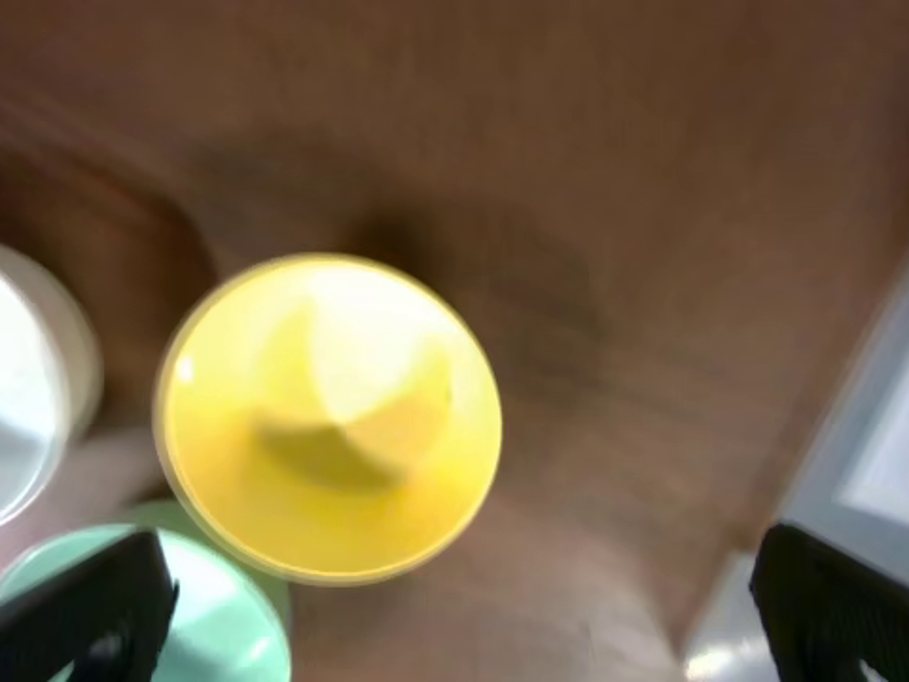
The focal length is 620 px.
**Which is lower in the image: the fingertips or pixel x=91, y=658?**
pixel x=91, y=658

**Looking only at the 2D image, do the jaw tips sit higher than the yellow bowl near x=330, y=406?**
no

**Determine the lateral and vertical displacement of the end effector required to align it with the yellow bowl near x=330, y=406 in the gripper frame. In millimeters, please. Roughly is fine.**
57 mm left, 64 mm down

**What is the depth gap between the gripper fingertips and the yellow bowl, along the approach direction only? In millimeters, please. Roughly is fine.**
147 mm

